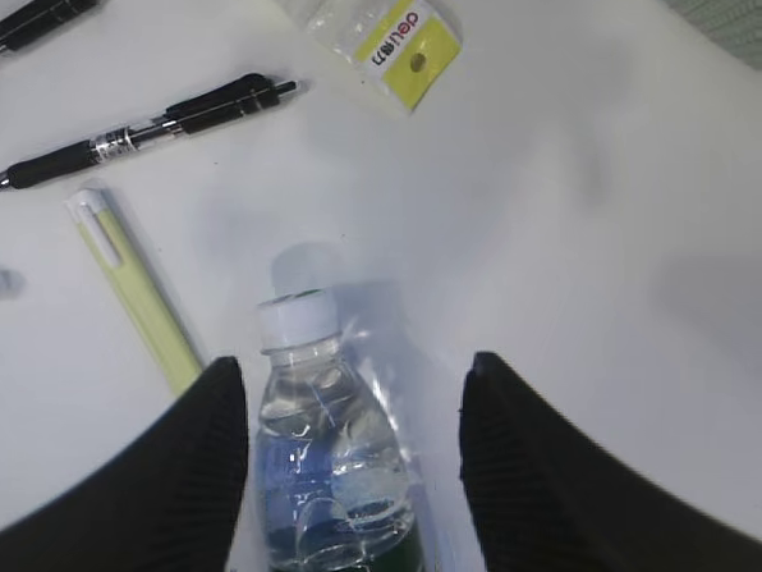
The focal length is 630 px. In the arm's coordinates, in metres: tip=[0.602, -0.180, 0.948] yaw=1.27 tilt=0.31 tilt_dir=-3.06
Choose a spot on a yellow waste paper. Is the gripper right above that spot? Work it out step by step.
Yellow waste paper: pixel (372, 19)
Where the gripper would land: (384, 250)
Offset right in the image ≈ -0.006 m
Offset up in the image ≈ 0.096 m
Image right, in the arm's axes = (cos(yaw), sin(yaw)) = (cos(1.27), sin(1.27)) = (0.296, 0.955)
Image up, in the arm's axes = (-sin(yaw), cos(yaw)) = (-0.955, 0.296)
Move = offset right · image right + offset up · image up = -0.006 · (0.296, 0.955) + 0.096 · (-0.955, 0.296) = (-0.093, 0.023) m
Goal = tip + move = (0.602, -0.180) + (-0.093, 0.023) = (0.509, -0.157) m
Distance to move = √((-0.093)² + 0.023²) = 0.096 m
Lined up (within 0.02 m)? 0.096 ≥ 0.02, so no
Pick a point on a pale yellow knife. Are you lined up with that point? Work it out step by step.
Pale yellow knife: pixel (137, 305)
Where the gripper would land: (384, 250)
Offset right in the image ≈ -0.108 m
Offset up in the image ≈ -0.024 m
Image right, in the arm's axes = (cos(yaw), sin(yaw)) = (cos(1.27), sin(1.27)) = (0.296, 0.955)
Image up, in the arm's axes = (-sin(yaw), cos(yaw)) = (-0.955, 0.296)
Move = offset right · image right + offset up · image up = -0.108 · (0.296, 0.955) + (-0.024) · (-0.955, 0.296) = (-0.009, -0.110) m
Goal = tip + move = (0.602, -0.180) + (-0.009, -0.110) = (0.593, -0.290) m
Distance to move = √((-0.009)² + (-0.110)²) = 0.110 m
Lined up (within 0.02 m)? 0.110 ≥ 0.02, so no
